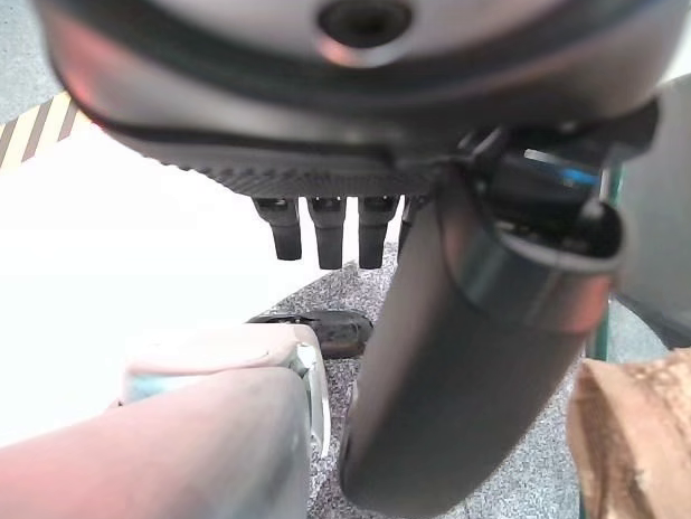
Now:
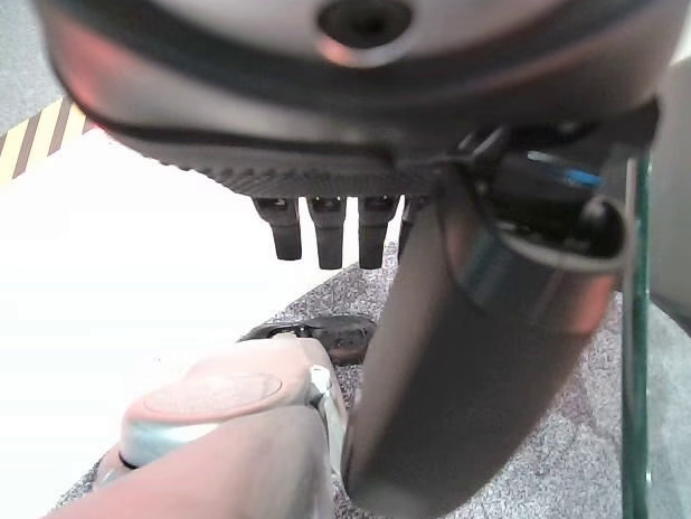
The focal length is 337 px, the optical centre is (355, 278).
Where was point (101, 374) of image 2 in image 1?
[99, 356]
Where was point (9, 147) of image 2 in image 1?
[19, 131]
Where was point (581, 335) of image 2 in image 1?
on the gripper
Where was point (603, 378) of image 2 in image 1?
hidden
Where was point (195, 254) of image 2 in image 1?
[196, 244]
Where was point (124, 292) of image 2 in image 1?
[126, 278]
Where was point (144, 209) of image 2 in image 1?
[149, 198]
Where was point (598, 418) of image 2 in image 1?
hidden
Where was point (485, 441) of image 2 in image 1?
on the gripper
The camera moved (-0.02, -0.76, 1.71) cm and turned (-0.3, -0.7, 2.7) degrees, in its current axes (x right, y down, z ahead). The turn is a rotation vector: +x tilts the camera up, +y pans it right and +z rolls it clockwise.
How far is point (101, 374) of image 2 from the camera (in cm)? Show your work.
Same point in image 1: (99, 356)
Lens distortion: small
Corrected for the turn = (99, 356) rotated by (0.3, 0.7, -2.7) degrees = (110, 365)
Shift in x = 110 - 101 = 9 px, too small to triangulate
Depth ≈ 43.9 cm
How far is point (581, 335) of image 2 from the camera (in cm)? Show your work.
Same point in image 1: it moves with the camera, so can't triangulate
Depth ≈ 5.2 cm
